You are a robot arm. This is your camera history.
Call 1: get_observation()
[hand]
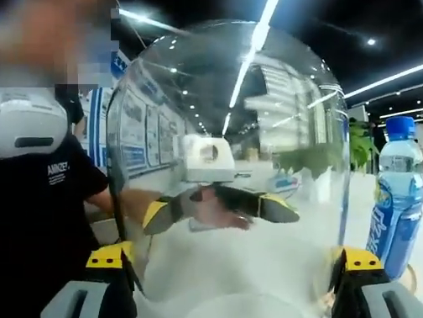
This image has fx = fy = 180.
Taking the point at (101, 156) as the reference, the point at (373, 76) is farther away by 1.6 feet.
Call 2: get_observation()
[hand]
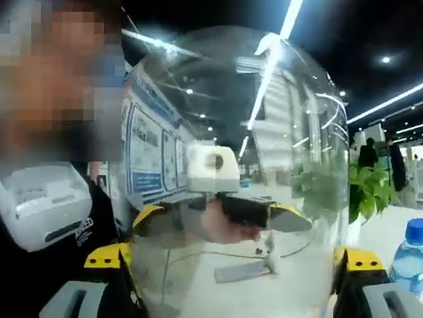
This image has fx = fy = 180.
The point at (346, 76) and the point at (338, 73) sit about 0.7 feet from each other.
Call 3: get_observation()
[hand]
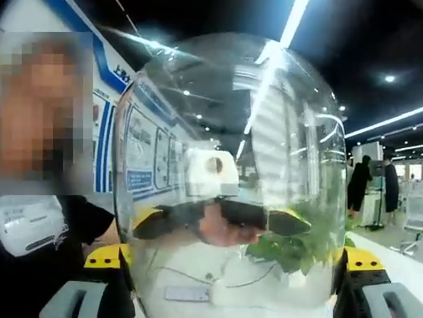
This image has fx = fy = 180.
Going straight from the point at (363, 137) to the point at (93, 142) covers 19.6 feet.
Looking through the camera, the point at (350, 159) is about 13.0 feet away.
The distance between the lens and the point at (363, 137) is 11.9 feet.
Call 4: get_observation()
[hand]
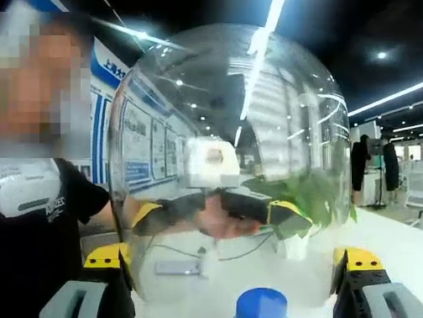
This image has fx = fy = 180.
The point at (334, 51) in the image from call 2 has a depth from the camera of 6.3 feet.
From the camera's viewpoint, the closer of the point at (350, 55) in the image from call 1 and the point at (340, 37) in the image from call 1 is the point at (340, 37) in the image from call 1.
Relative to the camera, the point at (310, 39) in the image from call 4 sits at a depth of 6.2 feet.
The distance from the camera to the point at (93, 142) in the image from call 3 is 5.4 feet.
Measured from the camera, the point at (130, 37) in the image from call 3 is 5.6 feet away.
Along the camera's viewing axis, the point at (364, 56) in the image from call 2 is 5.5 feet out.
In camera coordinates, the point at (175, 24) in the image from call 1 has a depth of 7.1 feet.
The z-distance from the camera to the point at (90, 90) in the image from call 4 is 5.2 feet.
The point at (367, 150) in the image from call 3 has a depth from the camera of 11.1 feet.
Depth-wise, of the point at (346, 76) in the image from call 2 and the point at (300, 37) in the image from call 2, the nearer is the point at (300, 37) in the image from call 2.
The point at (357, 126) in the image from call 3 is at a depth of 10.8 feet.
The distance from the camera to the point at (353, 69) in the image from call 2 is 6.9 feet.
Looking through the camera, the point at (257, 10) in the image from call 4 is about 5.1 feet away.
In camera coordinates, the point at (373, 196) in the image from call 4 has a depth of 8.4 feet.
